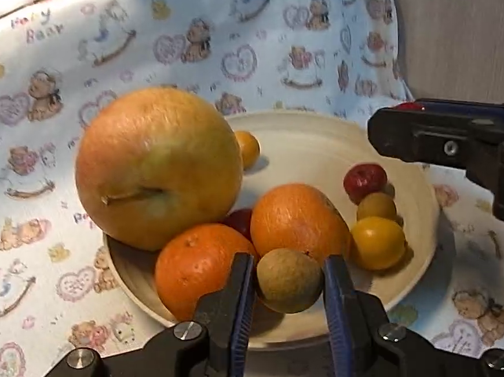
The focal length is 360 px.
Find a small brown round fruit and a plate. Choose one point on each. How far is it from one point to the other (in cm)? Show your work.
Small brown round fruit: at (291, 280), depth ≈ 10.9 cm
Plate: at (303, 147), depth ≈ 27.1 cm
Gap across the image ≈ 5.5 cm
Depth gap = 27.1 - 10.9 = 16.2 cm
Distance = sqrt(gap across the image^2 + depth gap^2) = sqrt(5.5^2 + 16.2^2) = 17.1 cm
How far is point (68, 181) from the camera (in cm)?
24.2
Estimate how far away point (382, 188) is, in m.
0.215
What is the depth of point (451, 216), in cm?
23.1
